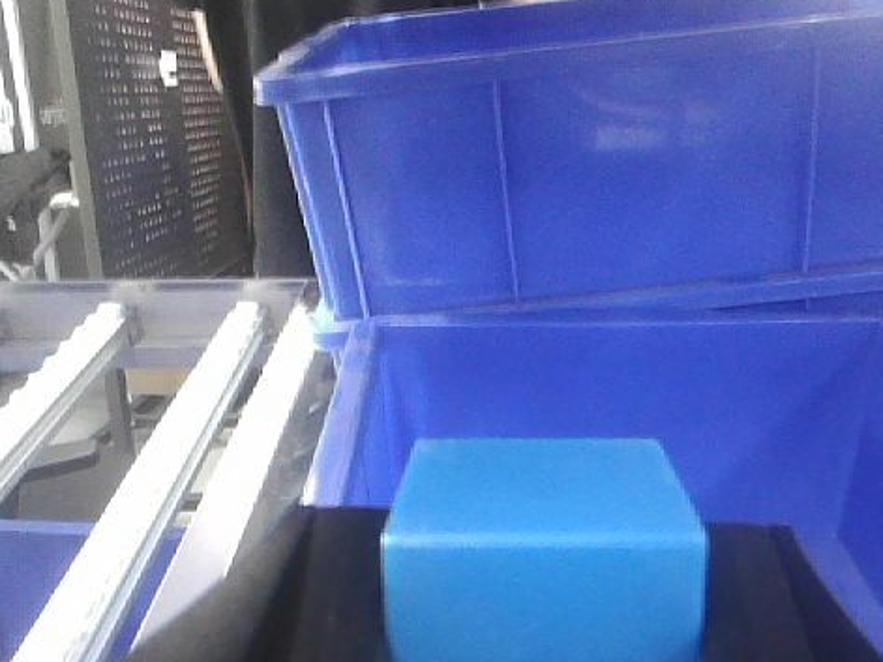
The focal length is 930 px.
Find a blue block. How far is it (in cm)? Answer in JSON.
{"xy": [544, 561], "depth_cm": 9.9}
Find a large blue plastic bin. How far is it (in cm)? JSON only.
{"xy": [793, 130], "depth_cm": 54.7}
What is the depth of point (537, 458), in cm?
12.0
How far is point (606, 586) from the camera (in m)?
0.100
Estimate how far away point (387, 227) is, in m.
0.556
